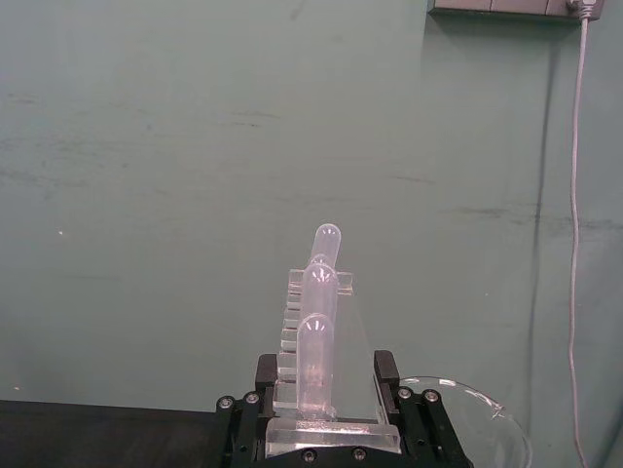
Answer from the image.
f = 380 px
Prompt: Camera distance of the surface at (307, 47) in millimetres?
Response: Looks like 612 millimetres.

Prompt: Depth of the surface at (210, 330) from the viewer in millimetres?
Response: About 778 millimetres from the camera.

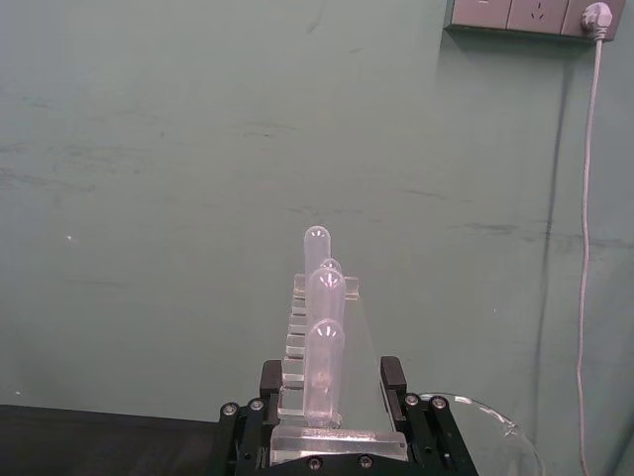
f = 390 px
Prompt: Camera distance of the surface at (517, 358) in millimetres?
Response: Looks like 790 millimetres.

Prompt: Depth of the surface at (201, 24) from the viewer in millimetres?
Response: About 611 millimetres from the camera.

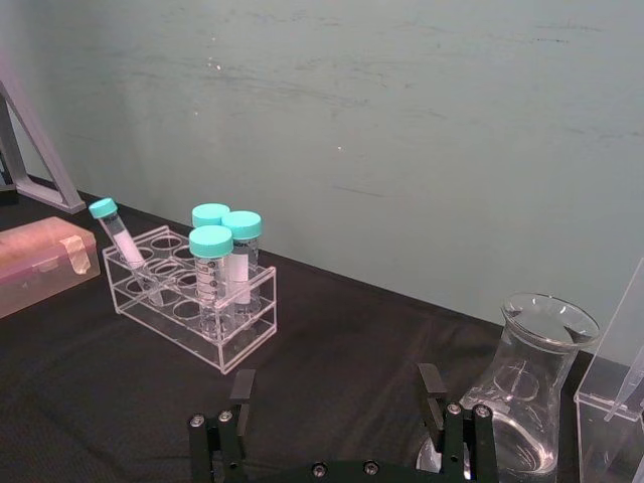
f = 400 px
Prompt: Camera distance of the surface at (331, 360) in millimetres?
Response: Looks like 372 millimetres.

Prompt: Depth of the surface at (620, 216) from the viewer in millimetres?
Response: About 640 millimetres from the camera.

